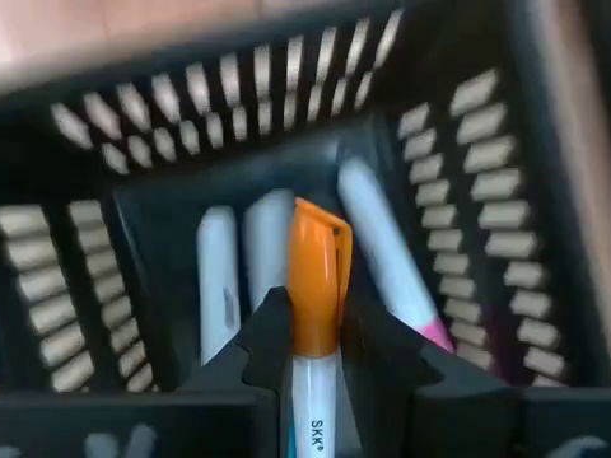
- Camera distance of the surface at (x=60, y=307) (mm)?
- 87 millimeters
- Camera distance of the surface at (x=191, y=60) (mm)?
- 74 millimeters
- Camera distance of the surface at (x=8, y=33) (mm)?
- 114 millimeters
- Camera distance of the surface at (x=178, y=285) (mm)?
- 122 millimeters
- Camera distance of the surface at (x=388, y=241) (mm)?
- 120 millimeters
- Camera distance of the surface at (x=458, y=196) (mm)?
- 106 millimeters
